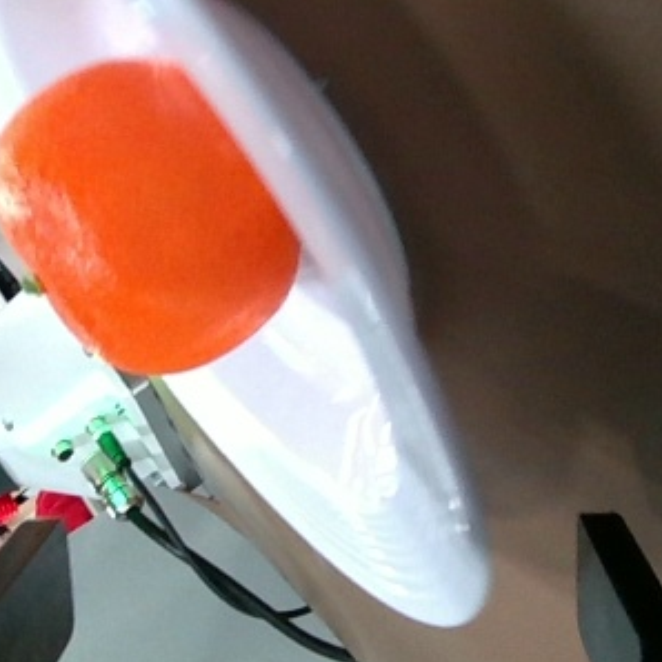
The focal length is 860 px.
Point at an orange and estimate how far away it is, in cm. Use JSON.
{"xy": [141, 218], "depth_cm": 15.7}
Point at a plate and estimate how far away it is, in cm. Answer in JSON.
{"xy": [325, 403], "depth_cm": 22.7}
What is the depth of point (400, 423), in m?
0.139
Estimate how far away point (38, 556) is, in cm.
13.4
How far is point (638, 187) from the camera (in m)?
0.122
